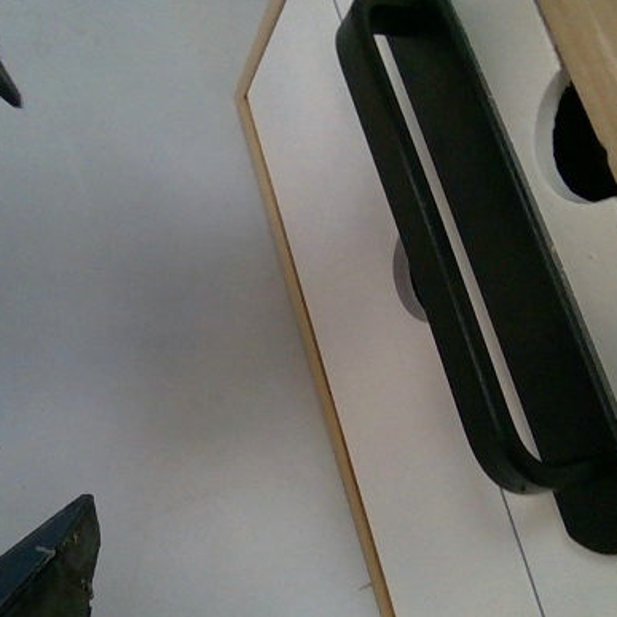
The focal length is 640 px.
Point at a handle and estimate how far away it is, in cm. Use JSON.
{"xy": [585, 463], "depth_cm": 16.7}
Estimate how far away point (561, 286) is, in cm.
17.9
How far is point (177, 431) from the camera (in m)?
0.30
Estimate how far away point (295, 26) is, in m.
0.30
